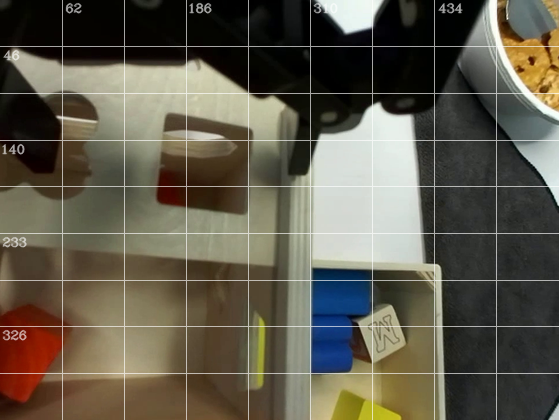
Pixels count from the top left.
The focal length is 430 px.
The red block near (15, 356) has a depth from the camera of 20.0 centimeters.
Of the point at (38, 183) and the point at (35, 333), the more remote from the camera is the point at (35, 333).
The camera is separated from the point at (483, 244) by 37.1 centimeters.
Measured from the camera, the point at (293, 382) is 15.3 centimeters away.
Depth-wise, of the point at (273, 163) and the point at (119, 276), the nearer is the point at (273, 163).
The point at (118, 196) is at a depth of 14.6 centimeters.
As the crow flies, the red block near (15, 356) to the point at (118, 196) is 11.6 centimeters.
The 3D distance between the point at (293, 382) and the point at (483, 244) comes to 27.6 centimeters.
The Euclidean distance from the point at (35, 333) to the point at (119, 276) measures 6.4 centimeters.
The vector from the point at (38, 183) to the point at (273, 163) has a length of 8.5 centimeters.
